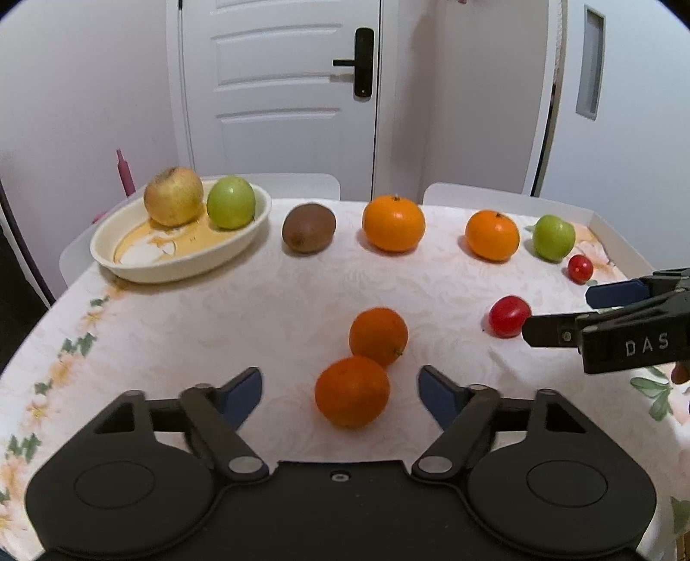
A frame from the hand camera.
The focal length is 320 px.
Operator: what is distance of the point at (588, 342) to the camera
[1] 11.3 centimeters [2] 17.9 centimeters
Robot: [1] 11.3 centimeters
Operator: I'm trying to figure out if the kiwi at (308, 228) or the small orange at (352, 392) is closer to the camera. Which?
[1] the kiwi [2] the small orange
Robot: [2] the small orange
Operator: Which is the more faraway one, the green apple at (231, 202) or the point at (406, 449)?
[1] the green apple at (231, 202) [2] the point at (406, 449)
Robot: [1] the green apple at (231, 202)
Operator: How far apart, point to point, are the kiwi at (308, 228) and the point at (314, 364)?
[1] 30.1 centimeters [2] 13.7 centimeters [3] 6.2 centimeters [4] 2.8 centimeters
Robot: [2] 13.7 centimeters
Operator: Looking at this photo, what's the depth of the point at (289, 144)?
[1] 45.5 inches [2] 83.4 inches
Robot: [1] 45.5 inches
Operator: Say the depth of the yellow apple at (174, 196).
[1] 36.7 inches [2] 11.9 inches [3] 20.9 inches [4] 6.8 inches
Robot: [2] 11.9 inches
